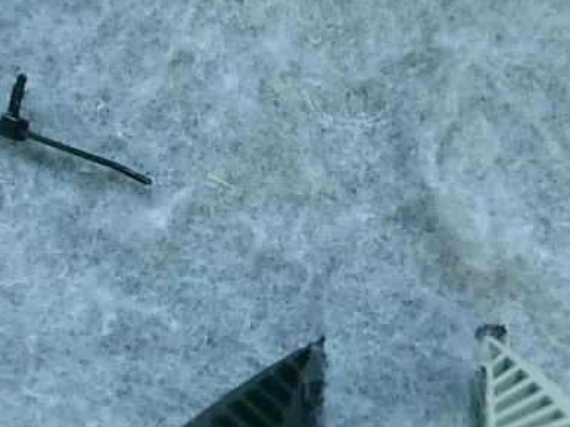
Query: What's the distance from my viewpoint to point 226,5, in cm? A rough figure will do. Reply in plain English.
Result: Estimated at 17cm.
Query: Distance between point 330,105 and point 120,99 please
Measure in cm. A rough figure will do. Reply in plain English.
Result: Estimated: 5cm.
Query: Range to point 162,312, in cm? A rough figure will do. Reply in plain English.
Result: Looks like 16cm.
Query: Does the gap between the lens and point 120,99 exceed 40cm?
Result: no
Query: Less than 7.6cm between the lens and point 3,34?
Result: no
